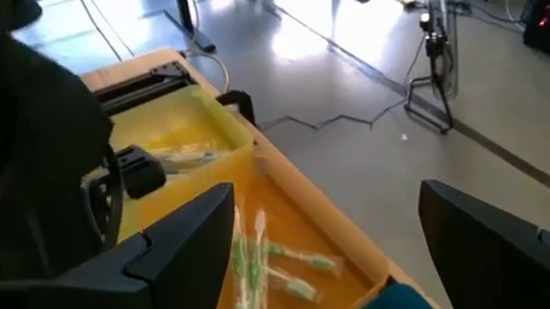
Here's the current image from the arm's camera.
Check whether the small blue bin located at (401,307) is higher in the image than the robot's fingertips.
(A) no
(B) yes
A
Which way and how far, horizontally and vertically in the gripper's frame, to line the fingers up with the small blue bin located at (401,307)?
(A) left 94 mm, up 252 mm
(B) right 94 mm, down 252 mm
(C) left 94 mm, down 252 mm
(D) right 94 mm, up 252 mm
B
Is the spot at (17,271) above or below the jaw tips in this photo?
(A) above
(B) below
B
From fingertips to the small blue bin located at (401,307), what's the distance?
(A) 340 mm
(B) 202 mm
A
